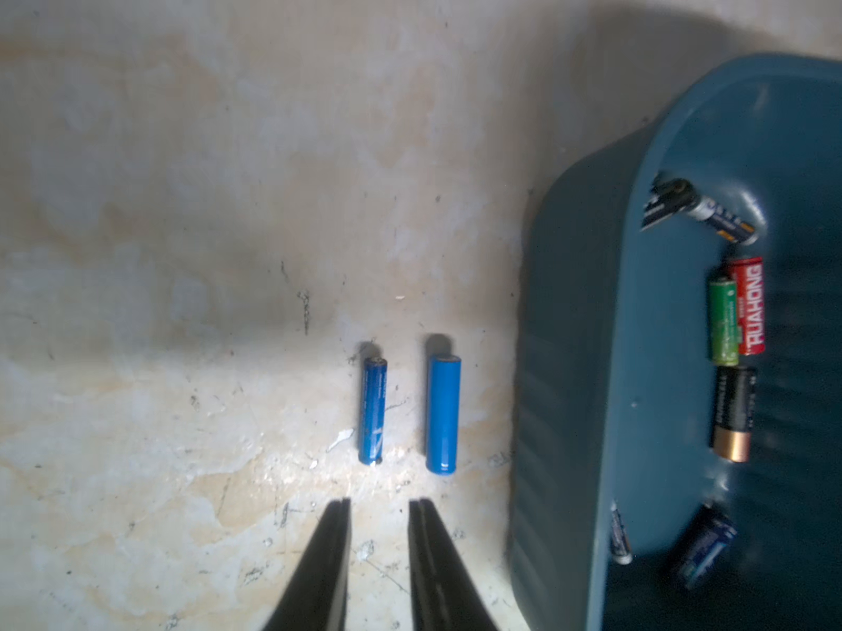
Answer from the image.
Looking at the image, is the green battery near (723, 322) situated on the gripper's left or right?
right
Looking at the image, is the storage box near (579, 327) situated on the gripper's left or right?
right
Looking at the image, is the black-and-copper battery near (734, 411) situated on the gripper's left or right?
right
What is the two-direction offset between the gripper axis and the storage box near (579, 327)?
0.063 m right, 0.031 m up
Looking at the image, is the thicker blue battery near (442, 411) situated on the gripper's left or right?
right
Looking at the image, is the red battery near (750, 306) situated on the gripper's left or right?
right
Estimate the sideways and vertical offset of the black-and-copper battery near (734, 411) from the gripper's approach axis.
0.181 m right, 0.038 m down
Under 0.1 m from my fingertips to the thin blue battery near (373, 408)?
yes
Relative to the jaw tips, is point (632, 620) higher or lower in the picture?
lower
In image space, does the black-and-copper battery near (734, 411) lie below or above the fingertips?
above
